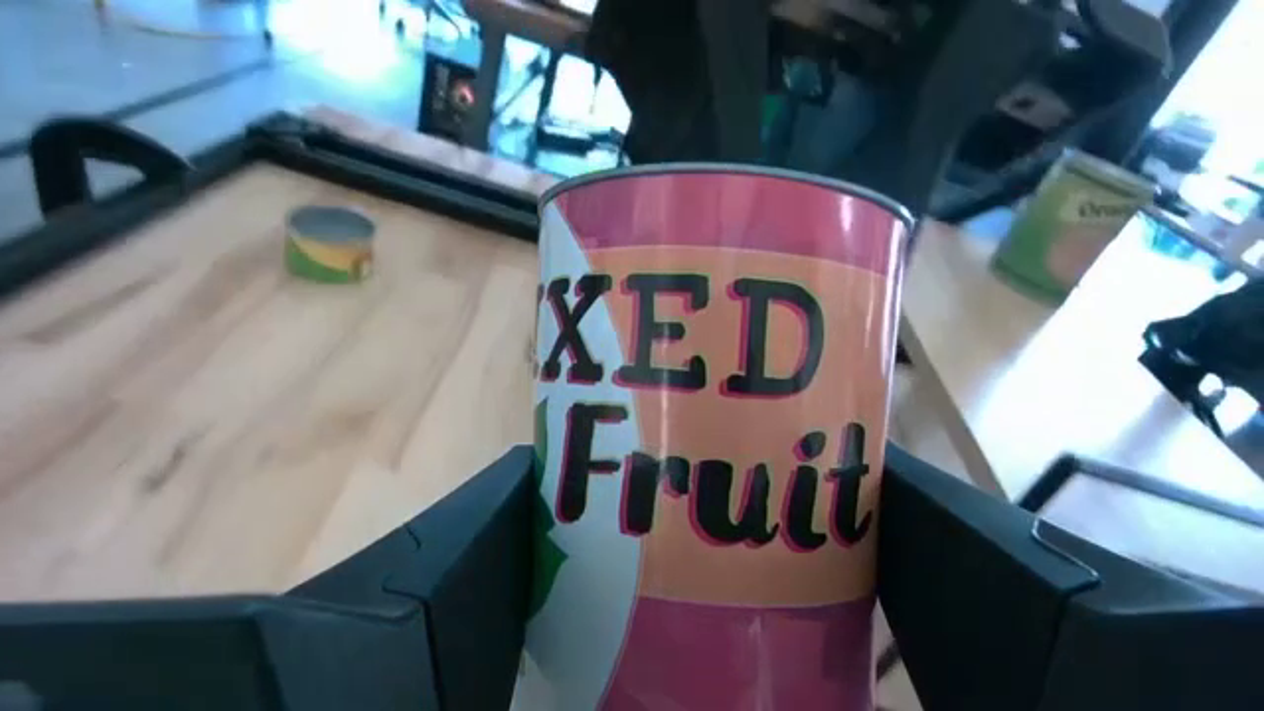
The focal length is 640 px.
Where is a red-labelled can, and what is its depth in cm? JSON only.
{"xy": [721, 267], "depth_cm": 7.8}
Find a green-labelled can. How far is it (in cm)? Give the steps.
Location: (1091, 196)
Opposite edges: (1035, 193), (1100, 250)
Apparent span = √((1100 - 1035)² + (250 - 193)²) = 86 px
Actual span ≈ 6.2 cm
Distance = focal length × actual span / apparent span = 640 × 6.2 / 86 = 46.1 cm
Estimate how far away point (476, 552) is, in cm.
7.4
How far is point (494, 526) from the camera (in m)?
0.08
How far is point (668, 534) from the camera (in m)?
0.08
